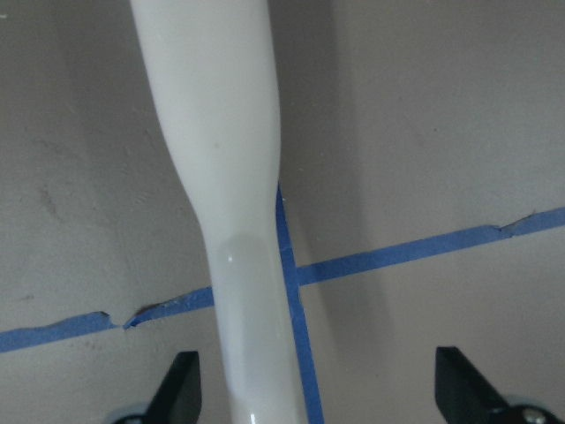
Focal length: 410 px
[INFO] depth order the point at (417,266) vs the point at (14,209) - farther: the point at (417,266)
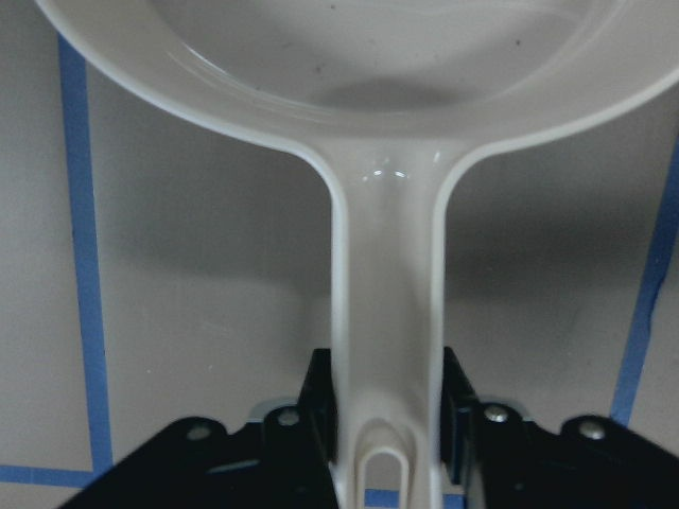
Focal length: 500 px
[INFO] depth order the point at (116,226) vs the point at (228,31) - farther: the point at (116,226)
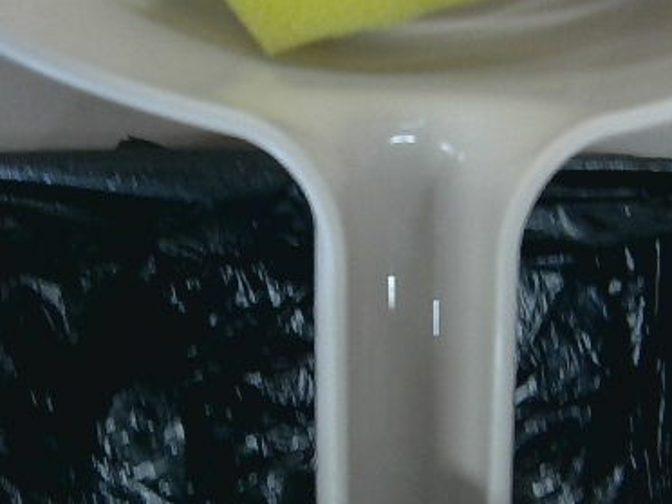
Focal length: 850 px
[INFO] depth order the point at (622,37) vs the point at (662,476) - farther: the point at (662,476)
